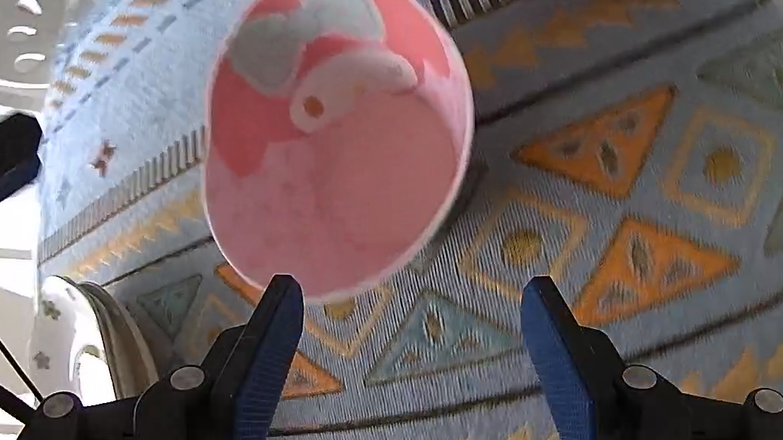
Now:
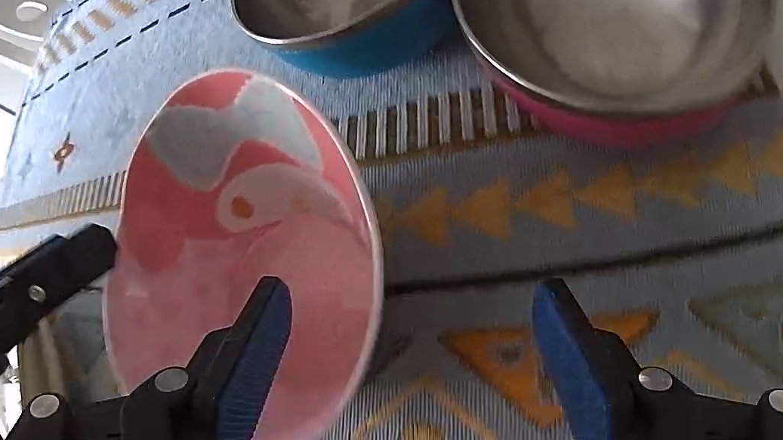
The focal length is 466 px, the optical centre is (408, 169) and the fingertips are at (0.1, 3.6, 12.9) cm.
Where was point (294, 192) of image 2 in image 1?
[359, 77]
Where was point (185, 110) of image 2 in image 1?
[257, 22]
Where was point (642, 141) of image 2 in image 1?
out of view
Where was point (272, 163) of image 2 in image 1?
[337, 53]
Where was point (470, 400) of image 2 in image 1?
[552, 196]
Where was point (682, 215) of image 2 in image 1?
[666, 14]
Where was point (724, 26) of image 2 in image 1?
out of view
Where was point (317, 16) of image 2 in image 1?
out of view
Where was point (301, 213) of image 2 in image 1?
[365, 98]
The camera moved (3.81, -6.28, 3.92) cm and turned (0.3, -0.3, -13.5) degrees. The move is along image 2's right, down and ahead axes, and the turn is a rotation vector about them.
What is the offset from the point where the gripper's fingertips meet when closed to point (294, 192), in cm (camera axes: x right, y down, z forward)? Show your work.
Match in image 1: (359, 77)
Lens distortion: small
Without the rotation = (359, 77) rotated by (-0.3, 0.3, 13.5) degrees = (384, 71)
Parallax in y = 71 - 192 = -121 px
Pixels from centre = 71 - 169 = -98 px
Depth = (focal length * move down - pixels from centre * move ahead) / parallax = (466 * (-6.28) - (-98) * 3.92) / (-121) = (-2926.48 - (-384.16)) / (-121) = -2542.32 / (-121) = 21.0 cm
Right of the camera = (x - centre x) * depth / focal length = (294 - 408) * 21.0 / 466 = -5.1 cm
Down from the camera = (y - centre y) * depth / focal length = (192 - 169) * 21.0 / 466 = 1.0 cm
From the fingertips = (right, down, depth) - fingertips = (-5.1, 1.0, 21.0) - (0.1, 3.6, 12.9) = (-5.2, -2.6, 8.1) cm
Between the fingers? no
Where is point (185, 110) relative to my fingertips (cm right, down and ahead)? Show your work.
Match in image 1: (257, 22)
Lens distortion: too large to triangulate
Depth: about 17.7 cm
Right of the camera: about -9.3 cm
Down from the camera: about -2.4 cm
From the fingertips = (right, down, depth) - fingertips = (-9.3, -2.4, 17.7) - (0.1, 3.6, 12.9) = (-9.4, -6.0, 4.8) cm
Between the fingers? no
